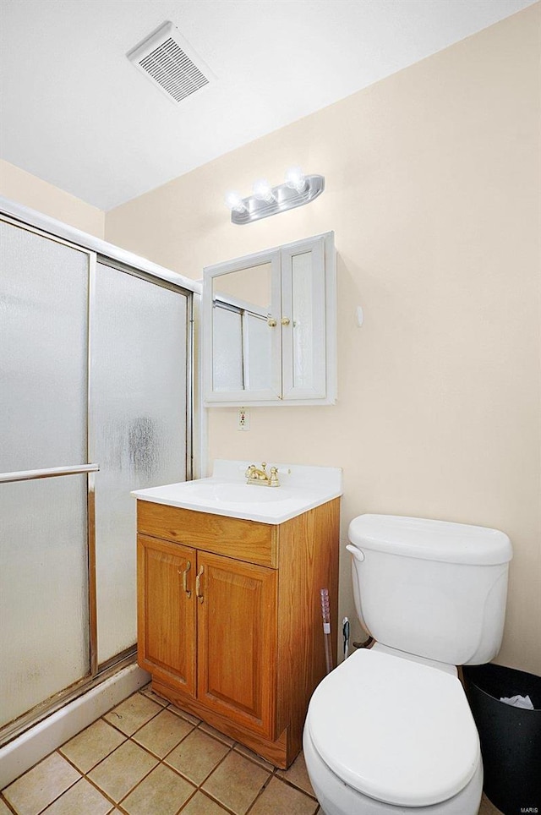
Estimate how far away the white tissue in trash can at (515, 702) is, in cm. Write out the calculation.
Endpoints: (500, 699), (533, 704)
Physical size ~ 10.4 cm
Size in pixels = sqrt((533 - 500)**2 + (704 - 699)**2) = 33 px
Focal length ~ 400 px
Depth = focal length * physical size / size in pixels = 400 * 10.4 / 33 = 126.1 cm
